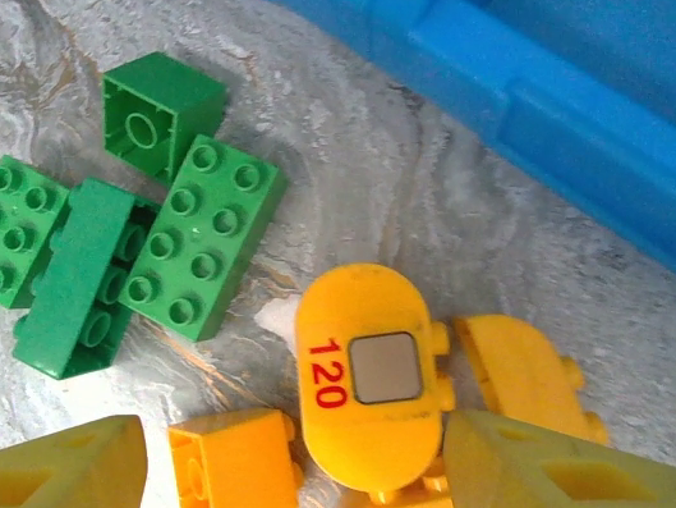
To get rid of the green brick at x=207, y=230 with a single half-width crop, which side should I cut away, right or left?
left
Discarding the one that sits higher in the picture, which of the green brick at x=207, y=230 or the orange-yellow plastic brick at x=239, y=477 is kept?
the orange-yellow plastic brick
